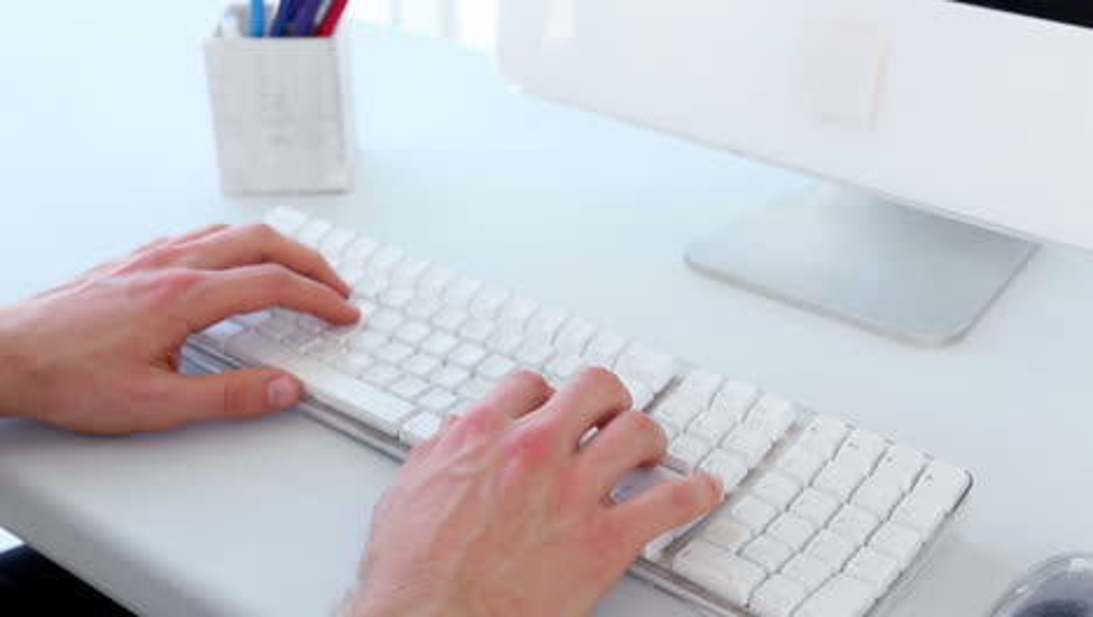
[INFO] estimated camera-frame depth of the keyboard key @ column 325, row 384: 101.5 cm
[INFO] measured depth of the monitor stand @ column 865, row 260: 116.9 cm
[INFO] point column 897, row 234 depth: 119.8 cm
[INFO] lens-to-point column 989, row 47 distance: 102.8 cm
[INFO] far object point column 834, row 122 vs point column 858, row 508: point column 834, row 122
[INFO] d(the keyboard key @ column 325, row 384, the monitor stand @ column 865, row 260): 34.9 cm
